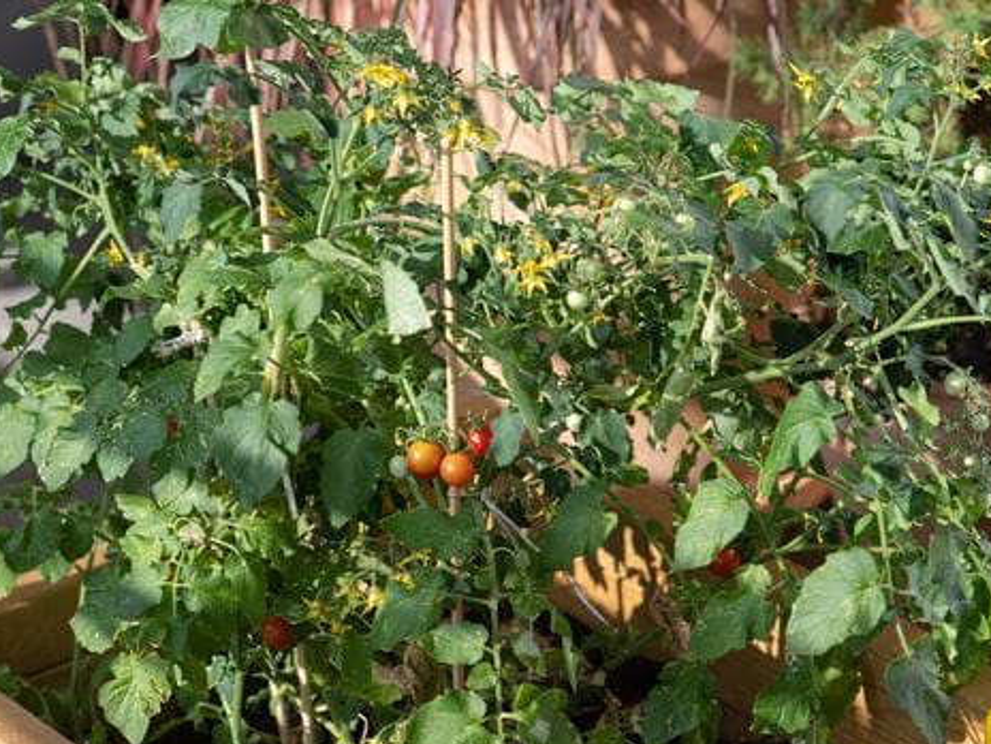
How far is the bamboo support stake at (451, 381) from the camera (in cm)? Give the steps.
Edge pixels: (447, 141), (458, 686)
Actual span ≈ 38.0 cm
Apparent span = sqrt((458 - 447)^2 + (686 - 141)^2) = 545 px
Focal length ≈ 1780 px
Distance from the camera = focal length * actual span / apparent span = 1780 * 38.0 / 545 = 124.1 cm
